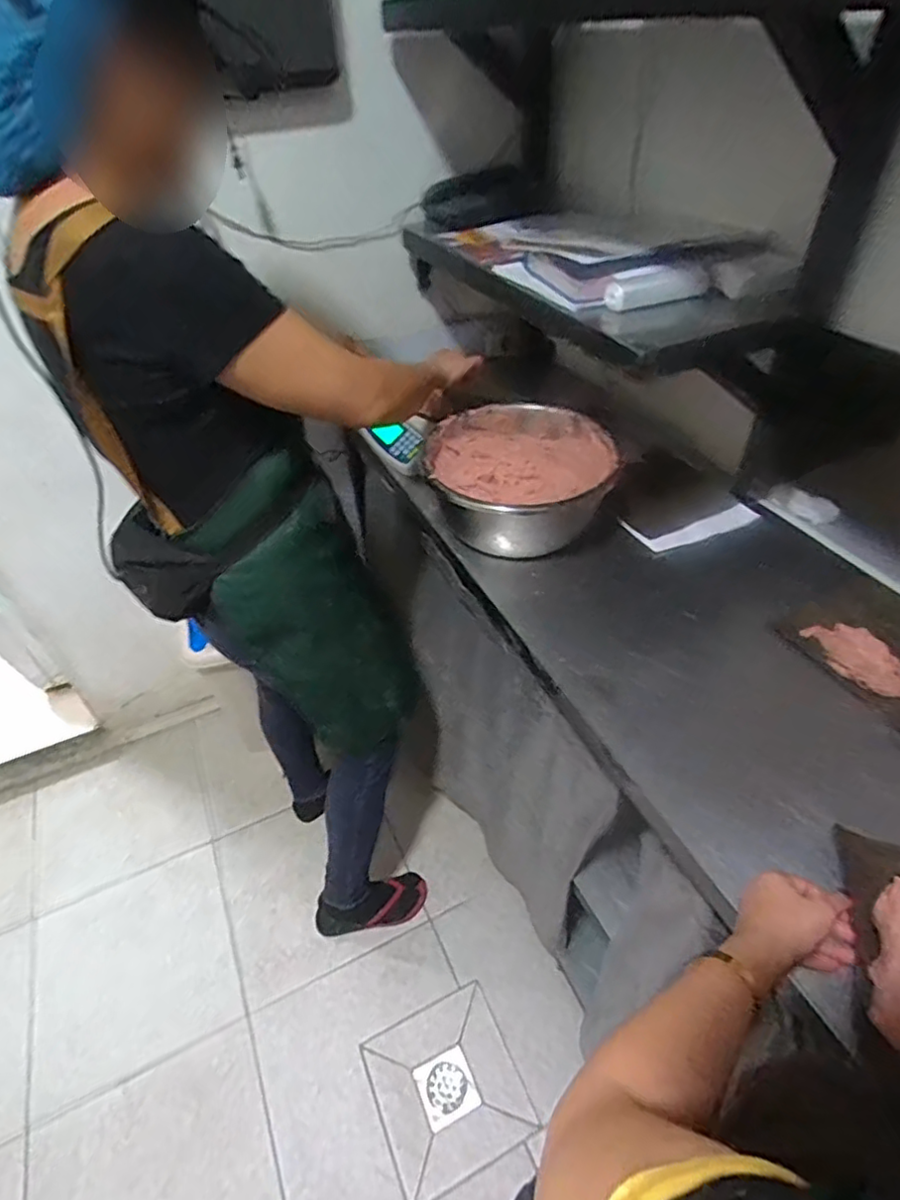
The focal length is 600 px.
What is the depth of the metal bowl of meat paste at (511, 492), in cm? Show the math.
Edges: (424, 466), (621, 466)
True size ≈ 30.1 cm
Size in the image = 621 − 424 = 197 px
Depth = focal length × true size ÷ size in the image = 600 × 30.1 ÷ 197 = 91.7 cm
